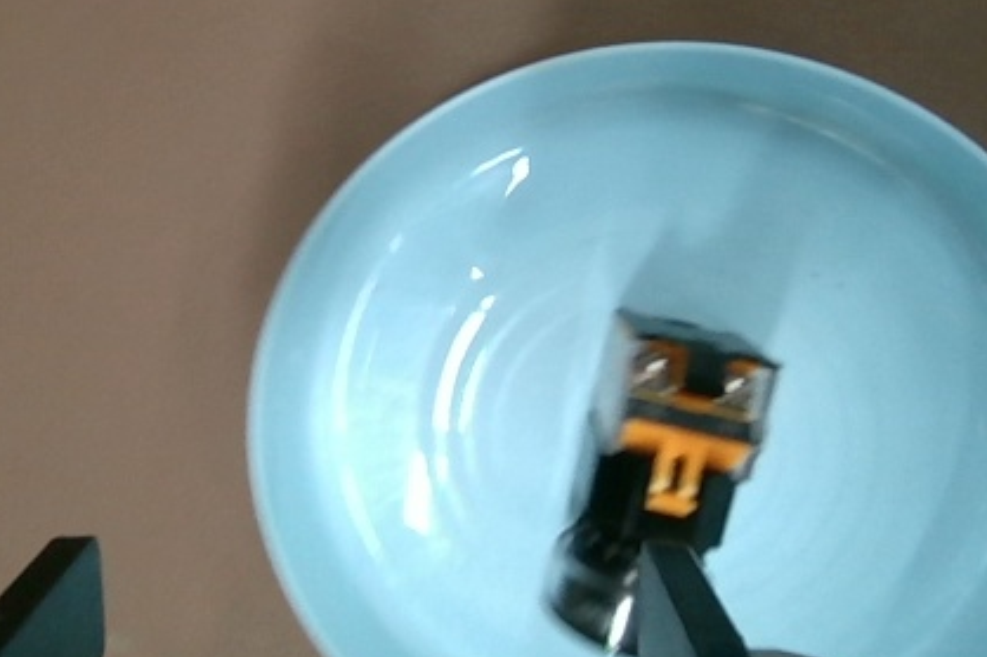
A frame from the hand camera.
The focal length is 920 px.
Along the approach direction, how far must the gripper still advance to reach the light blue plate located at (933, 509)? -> 35 millimeters
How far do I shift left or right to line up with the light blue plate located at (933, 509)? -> 121 millimeters right
